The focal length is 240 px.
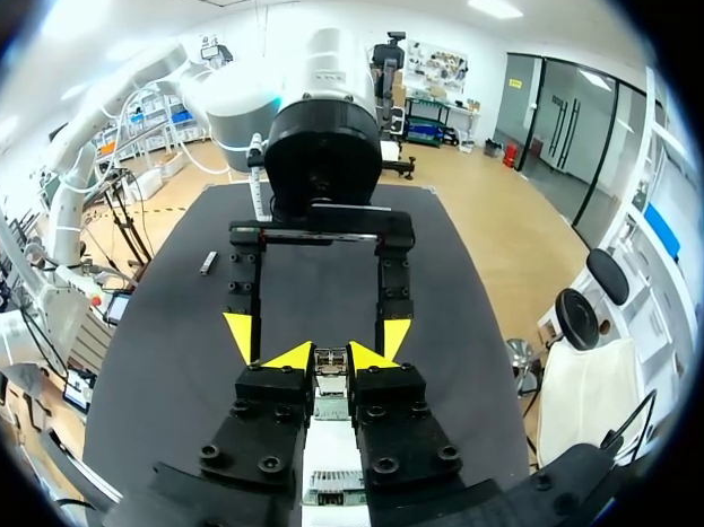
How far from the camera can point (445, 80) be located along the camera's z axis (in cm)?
290.0

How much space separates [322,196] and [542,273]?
210.0 centimetres

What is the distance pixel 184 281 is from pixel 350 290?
0.302m

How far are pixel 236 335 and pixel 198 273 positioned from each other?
31.3cm

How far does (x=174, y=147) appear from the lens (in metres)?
2.964

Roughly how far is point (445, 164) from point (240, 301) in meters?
3.257

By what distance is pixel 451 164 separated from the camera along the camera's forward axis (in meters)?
2.830

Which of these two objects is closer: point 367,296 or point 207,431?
point 207,431

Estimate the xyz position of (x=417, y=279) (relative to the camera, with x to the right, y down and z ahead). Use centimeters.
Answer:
(11.3, 2.7, 40.2)

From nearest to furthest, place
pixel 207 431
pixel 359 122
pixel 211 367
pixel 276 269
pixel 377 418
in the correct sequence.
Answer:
1. pixel 377 418
2. pixel 359 122
3. pixel 207 431
4. pixel 211 367
5. pixel 276 269

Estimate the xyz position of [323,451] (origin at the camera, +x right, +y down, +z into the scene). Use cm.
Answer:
(-2.8, 21.0, 20.3)

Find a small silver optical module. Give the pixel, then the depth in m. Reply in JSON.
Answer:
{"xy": [330, 366], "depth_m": 0.117}

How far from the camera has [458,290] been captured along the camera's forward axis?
38.7 cm

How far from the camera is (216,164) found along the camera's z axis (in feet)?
8.374

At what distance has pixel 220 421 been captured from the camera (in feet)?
0.703

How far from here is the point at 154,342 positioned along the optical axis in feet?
0.874

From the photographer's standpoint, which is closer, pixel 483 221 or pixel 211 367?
pixel 211 367

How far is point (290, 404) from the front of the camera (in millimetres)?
78
